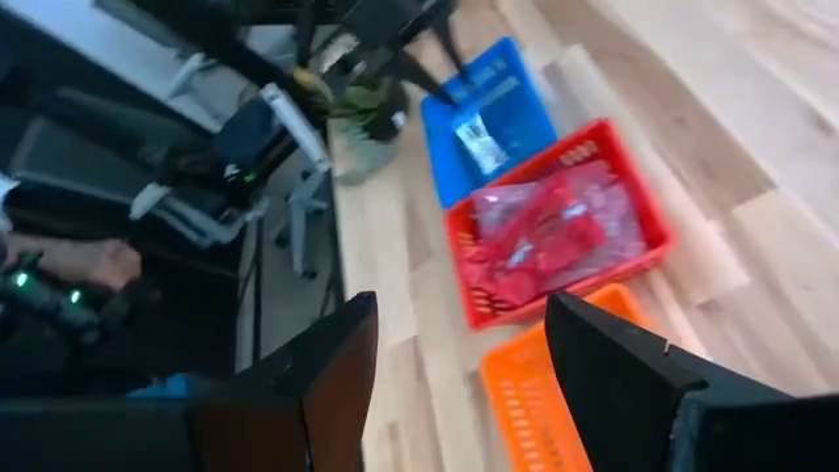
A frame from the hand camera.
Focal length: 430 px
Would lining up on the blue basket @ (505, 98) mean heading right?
Yes
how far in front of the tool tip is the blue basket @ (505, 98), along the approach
About 379 millimeters
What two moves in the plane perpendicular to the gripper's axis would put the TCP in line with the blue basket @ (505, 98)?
71 millimeters to the right, then 35 millimeters up
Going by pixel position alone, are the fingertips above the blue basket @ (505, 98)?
No
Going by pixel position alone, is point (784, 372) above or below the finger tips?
Below
